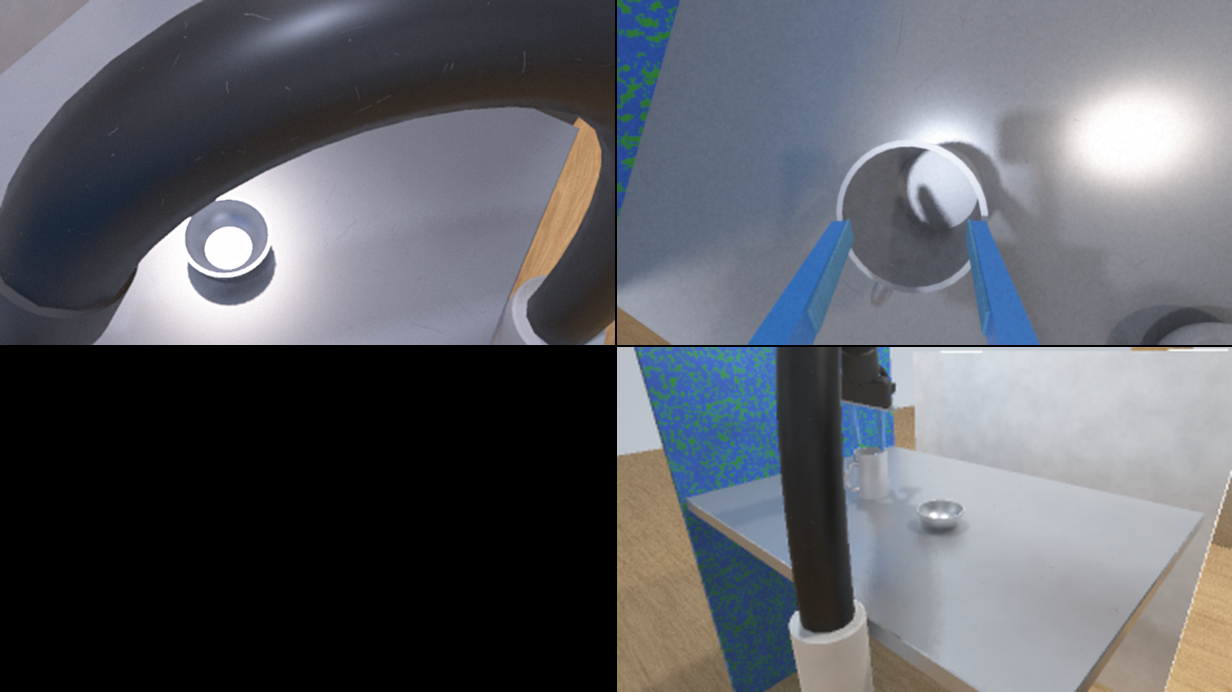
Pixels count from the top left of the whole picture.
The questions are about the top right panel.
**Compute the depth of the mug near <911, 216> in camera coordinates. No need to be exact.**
The estimated depth of the mug near <911, 216> from the camera is 22 centimetres.

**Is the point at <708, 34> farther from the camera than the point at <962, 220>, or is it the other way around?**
Of the point at <708, 34> and the point at <962, 220>, the one farther from the camera is the point at <708, 34>.

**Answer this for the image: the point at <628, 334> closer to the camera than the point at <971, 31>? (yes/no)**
No.

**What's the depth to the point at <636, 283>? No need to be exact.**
The camera sees the point at <636, 283> at a depth of 30 centimetres.

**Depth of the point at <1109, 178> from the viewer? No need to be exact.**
The point at <1109, 178> sits 19 centimetres from the camera.

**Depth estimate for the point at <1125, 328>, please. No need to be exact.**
The camera is separated from the point at <1125, 328> by 20 centimetres.

